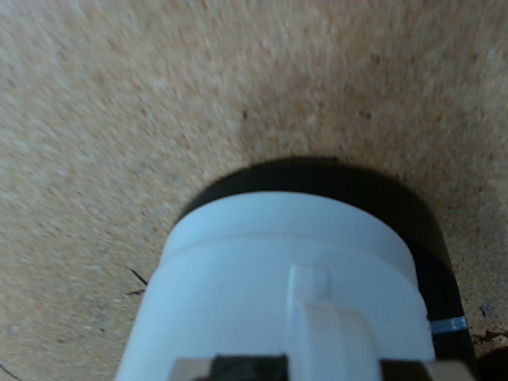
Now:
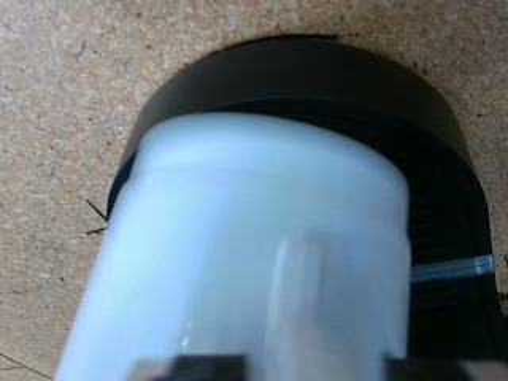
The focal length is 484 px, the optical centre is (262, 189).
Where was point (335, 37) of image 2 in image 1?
[336, 159]
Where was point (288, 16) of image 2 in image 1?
[299, 146]
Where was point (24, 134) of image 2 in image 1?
[87, 223]
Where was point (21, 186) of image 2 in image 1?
[77, 260]
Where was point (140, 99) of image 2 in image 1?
[183, 199]
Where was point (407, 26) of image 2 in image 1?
[389, 152]
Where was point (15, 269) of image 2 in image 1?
[62, 322]
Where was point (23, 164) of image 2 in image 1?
[82, 244]
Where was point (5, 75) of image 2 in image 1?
[77, 184]
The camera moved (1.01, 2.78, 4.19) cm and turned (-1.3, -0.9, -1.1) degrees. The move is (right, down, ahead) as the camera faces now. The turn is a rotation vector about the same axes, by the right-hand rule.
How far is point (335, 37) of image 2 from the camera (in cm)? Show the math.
Same point in image 1: (336, 159)
Lens distortion: small
With the camera's turn undone = (336, 159) rotated by (1.3, 0.9, 1.1) degrees = (345, 149)
Shift in y = 149 - 37 = 112 px
Pixels from centre = 149 - 189 = -40 px
Depth = (focal length * move down - pixels from centre * move ahead) / shift = (484 * 2.78 - (-40) * 4.19) / 112 = (1345.52 - (-167.6)) / 112 = 1513.12 / 112 = 13.5 cm
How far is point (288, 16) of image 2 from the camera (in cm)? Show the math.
Same point in image 1: (299, 146)
Lens distortion: small
With the camera's turn undone = (299, 146) rotated by (1.3, 0.9, 1.1) degrees = (308, 136)
Shift in y = 136 - 16 = 120 px
Pixels from centre = 136 - 189 = -53 px
Depth = (focal length * move down - pixels from centre * move ahead) / shift = (484 * 2.78 - (-53) * 4.19) / 120 = (1345.52 - (-222.07)) / 120 = 1567.59 / 120 = 13.1 cm
